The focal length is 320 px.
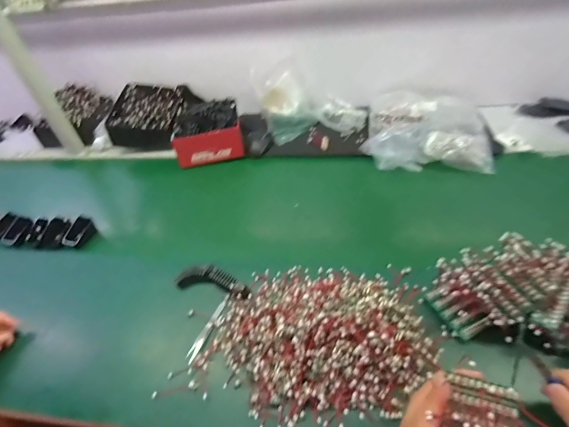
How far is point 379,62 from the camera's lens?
119.6 centimetres

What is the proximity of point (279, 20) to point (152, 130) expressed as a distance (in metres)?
0.551

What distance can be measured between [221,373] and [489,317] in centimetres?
40.0

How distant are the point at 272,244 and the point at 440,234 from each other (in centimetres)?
50.2

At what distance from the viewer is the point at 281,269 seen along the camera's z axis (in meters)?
1.044

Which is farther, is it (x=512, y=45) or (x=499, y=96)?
(x=499, y=96)

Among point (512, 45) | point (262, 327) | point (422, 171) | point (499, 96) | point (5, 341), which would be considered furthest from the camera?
point (499, 96)

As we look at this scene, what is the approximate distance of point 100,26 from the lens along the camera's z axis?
1.116 meters

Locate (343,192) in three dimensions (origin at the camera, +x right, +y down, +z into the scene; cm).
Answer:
(17.4, -6.1, 94.6)

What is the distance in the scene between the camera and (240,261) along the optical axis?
101.8 cm

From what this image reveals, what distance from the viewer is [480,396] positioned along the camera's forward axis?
34.5cm

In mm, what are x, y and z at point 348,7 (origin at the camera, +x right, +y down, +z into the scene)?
(198, -641, 990)

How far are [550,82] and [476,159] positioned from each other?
706mm

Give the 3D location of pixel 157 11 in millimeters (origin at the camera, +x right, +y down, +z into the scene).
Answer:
(-429, -680, 1074)

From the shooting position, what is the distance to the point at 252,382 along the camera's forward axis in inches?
18.40

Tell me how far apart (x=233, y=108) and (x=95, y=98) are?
0.527m

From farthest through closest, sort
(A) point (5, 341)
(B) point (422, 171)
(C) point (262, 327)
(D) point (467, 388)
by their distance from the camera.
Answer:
(B) point (422, 171)
(A) point (5, 341)
(C) point (262, 327)
(D) point (467, 388)

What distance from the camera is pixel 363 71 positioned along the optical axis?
48.78 inches

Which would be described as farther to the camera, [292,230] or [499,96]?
[499,96]

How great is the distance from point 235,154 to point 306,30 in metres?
0.528

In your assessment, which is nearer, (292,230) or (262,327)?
(262,327)

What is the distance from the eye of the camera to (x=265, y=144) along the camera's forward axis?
920 mm

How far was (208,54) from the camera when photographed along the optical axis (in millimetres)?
1181
